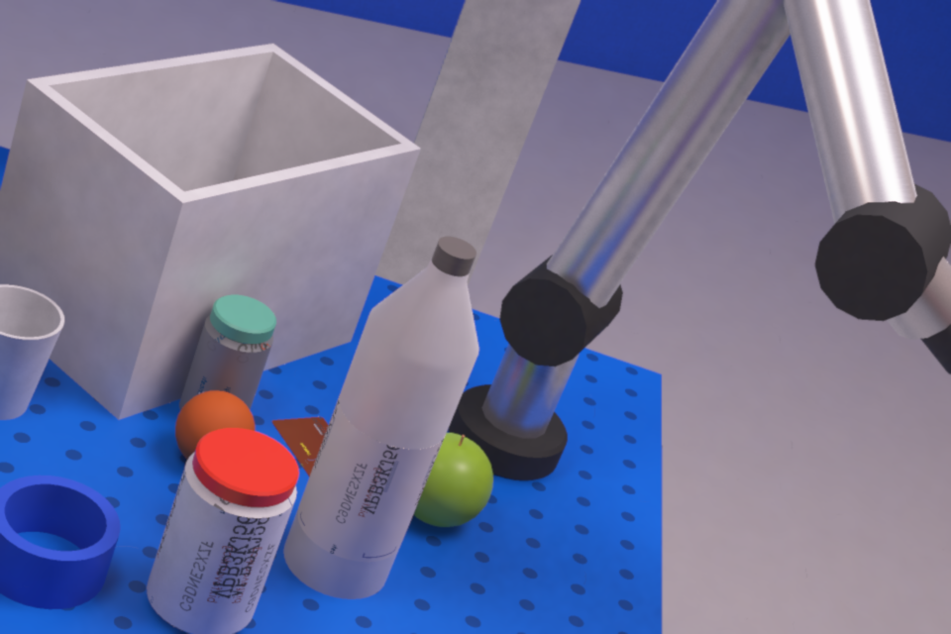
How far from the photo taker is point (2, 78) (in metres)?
3.434

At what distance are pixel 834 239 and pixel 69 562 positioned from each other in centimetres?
60.5

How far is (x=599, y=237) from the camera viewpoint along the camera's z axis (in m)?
1.606

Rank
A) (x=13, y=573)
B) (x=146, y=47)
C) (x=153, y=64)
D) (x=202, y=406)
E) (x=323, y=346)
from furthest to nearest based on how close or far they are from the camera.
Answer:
(x=146, y=47) > (x=323, y=346) > (x=153, y=64) > (x=202, y=406) > (x=13, y=573)

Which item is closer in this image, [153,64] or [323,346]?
[153,64]

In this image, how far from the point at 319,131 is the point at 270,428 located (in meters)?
0.299

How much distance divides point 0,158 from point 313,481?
61.9 centimetres

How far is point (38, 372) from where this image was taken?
1530 mm

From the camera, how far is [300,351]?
1.763 metres

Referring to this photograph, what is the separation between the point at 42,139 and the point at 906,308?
727mm

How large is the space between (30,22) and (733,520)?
1704mm

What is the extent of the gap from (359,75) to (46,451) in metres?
2.529

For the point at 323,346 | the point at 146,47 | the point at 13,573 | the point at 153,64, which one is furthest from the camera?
the point at 146,47

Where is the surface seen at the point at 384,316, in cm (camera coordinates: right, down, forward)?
(-6.8, 0.0, 139.7)

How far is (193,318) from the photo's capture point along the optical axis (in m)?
1.594

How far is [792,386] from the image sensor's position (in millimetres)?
3463

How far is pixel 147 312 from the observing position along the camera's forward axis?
1544mm

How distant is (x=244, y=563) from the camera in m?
1.368

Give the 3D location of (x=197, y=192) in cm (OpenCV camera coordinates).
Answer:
(-22.4, -10.0, 151.1)

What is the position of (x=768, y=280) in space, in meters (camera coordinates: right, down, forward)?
(0.596, -0.074, 3.809)

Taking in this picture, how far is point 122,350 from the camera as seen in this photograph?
5.162 feet

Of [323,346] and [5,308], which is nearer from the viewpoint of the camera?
[5,308]

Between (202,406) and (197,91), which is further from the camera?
(197,91)
